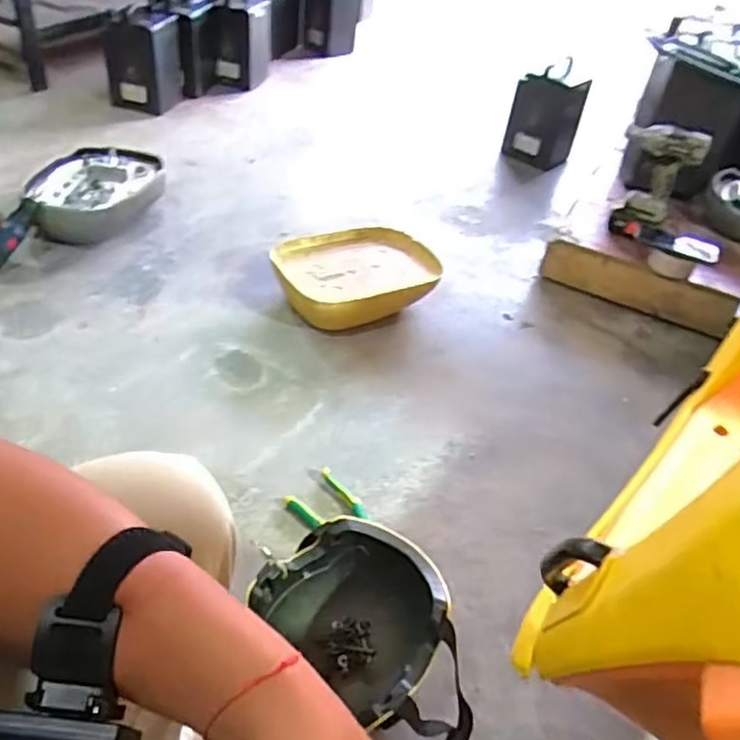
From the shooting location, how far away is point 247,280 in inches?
55.23

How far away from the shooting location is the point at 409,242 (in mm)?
1394

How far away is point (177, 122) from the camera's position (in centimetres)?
174.1

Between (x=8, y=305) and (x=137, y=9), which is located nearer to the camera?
(x=8, y=305)

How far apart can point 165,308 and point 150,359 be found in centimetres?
14.5

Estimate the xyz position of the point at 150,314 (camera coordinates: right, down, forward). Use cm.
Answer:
(-43.5, -11.1, 126.9)

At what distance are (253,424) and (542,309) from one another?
717mm

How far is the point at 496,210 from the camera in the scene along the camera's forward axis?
1711mm

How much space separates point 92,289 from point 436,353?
2.315 ft

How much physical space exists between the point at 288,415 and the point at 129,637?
834 mm

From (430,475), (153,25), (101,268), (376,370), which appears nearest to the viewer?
(430,475)

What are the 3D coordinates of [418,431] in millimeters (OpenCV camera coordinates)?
(85, 107, 1139)

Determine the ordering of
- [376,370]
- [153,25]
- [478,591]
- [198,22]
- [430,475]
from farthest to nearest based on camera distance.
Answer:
1. [198,22]
2. [153,25]
3. [376,370]
4. [430,475]
5. [478,591]

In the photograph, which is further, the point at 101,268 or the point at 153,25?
the point at 153,25

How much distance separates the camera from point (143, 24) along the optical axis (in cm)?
167.8

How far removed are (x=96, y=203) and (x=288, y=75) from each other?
3.120 feet

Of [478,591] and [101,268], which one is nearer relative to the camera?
[478,591]

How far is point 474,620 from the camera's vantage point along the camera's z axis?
0.902 m

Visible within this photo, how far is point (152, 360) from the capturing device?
1.189 m

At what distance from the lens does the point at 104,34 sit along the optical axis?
1758 mm

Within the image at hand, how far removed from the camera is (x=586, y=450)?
1.146m

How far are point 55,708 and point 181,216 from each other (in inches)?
53.30

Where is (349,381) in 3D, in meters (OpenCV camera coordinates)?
(-0.039, 0.020, 1.221)
